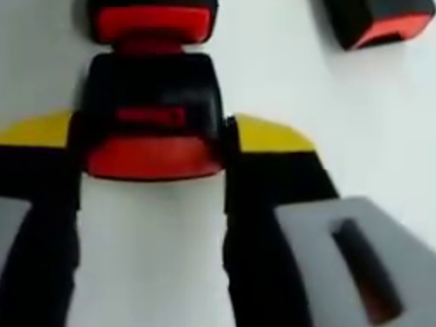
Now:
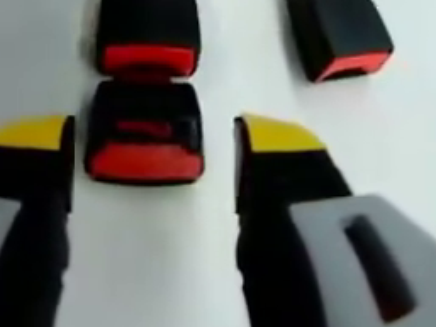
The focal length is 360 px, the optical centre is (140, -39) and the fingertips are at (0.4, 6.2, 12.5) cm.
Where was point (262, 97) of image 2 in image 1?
[289, 67]
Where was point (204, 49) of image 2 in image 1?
[221, 10]
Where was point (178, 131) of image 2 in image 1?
[193, 118]
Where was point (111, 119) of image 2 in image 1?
[112, 107]
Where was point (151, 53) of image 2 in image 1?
[157, 16]
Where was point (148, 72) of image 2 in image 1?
[154, 39]
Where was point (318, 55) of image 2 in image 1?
[353, 17]
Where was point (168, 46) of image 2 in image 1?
[177, 7]
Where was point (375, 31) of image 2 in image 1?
out of view
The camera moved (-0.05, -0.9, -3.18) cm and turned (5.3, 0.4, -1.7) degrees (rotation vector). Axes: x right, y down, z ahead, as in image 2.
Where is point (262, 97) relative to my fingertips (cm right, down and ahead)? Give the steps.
Same point in image 1: (289, 67)
Lens distortion: noticeable, but triangulation still works here
Without the rotation = (289, 67) rotated by (-5.3, -0.4, 1.7) degrees = (287, 108)
Parallax in x = 287 - 262 = 25 px
Pixels from centre = 287 - 140 = 147 px
Depth = (focal length * move right - pixels from centre * move ahead) / parallax = (360 * (-0.05) - 147 * (-3.18)) / 25 = (-18 - (-467.46)) / 25 = 449.46 / 25 = 18.0 cm
Right of the camera ~ 6.7 cm
Down from the camera ~ 7.5 cm
From the fingertips = (right, down, depth) - fingertips = (6.7, 7.5, 18.0) - (0.4, 6.2, 12.5) = (6.3, 1.3, 5.5) cm
Between the fingers? no
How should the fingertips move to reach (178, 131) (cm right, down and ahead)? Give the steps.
Same point in image 1: (193, 118)
Lens distortion: too large to triangulate
Depth ~ 13.4 cm
Right of the camera ~ 1.6 cm
Down from the camera ~ 6.9 cm
From the fingertips = (right, down, depth) - fingertips = (1.6, 6.9, 13.4) - (0.4, 6.2, 12.5) = (1.2, 0.7, 0.9) cm
Between the fingers? maybe
